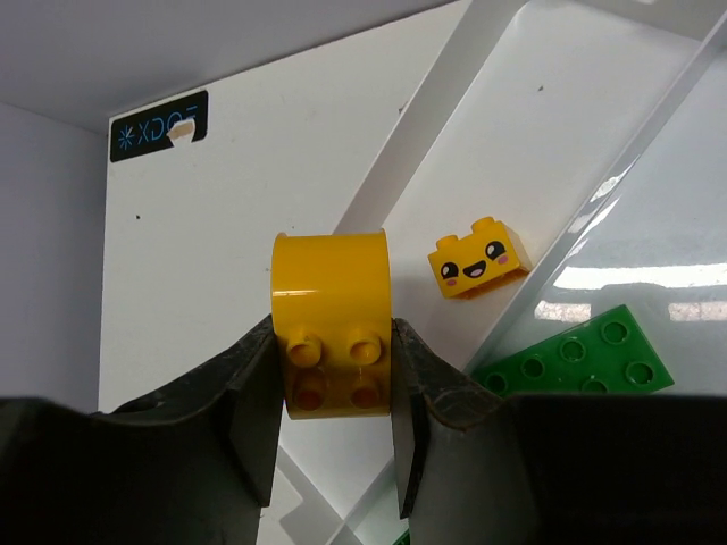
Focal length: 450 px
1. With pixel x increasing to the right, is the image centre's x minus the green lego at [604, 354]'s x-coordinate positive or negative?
negative
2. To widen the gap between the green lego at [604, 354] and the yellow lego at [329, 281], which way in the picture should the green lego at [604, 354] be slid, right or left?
right
